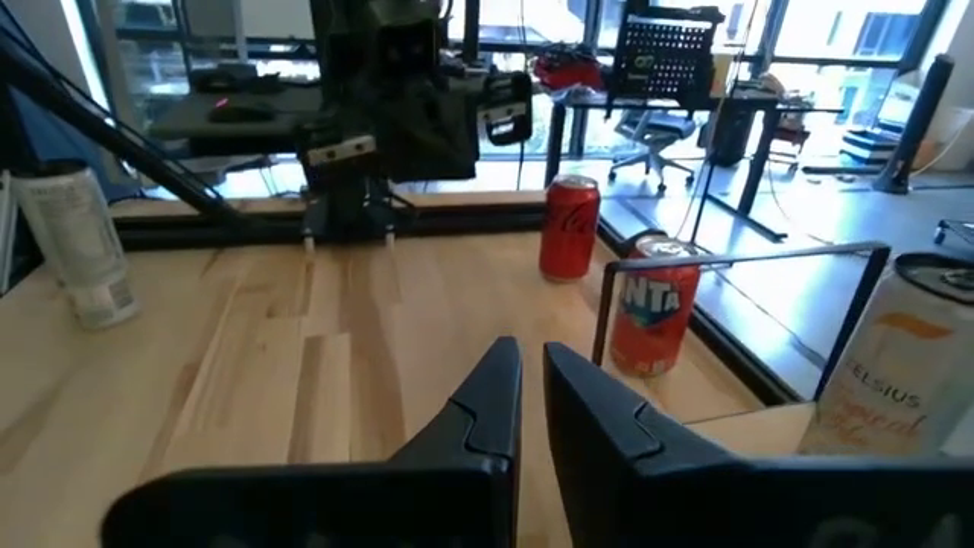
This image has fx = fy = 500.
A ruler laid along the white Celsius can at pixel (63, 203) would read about 158 mm.
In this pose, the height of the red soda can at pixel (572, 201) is 125 mm.
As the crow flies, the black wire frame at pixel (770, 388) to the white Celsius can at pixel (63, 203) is 643 mm.
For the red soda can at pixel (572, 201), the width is 62 mm.
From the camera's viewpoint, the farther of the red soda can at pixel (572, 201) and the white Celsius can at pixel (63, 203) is the red soda can.
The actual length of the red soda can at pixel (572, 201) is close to 130 mm.
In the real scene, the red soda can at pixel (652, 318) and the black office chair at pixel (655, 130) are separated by 3551 mm, point to point.
